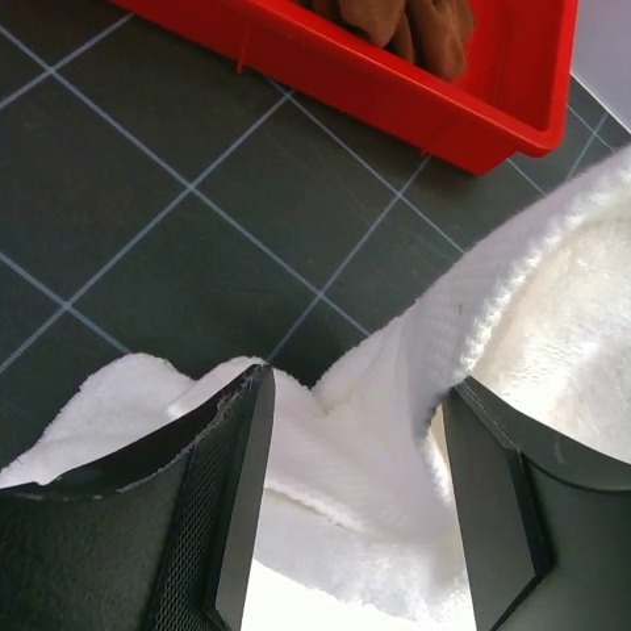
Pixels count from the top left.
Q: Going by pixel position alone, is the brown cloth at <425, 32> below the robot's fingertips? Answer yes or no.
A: No
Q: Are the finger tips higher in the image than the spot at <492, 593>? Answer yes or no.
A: Yes
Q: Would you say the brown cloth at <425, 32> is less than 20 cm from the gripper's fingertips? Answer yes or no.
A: No
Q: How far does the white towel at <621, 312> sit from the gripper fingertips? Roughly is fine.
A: About 8 cm
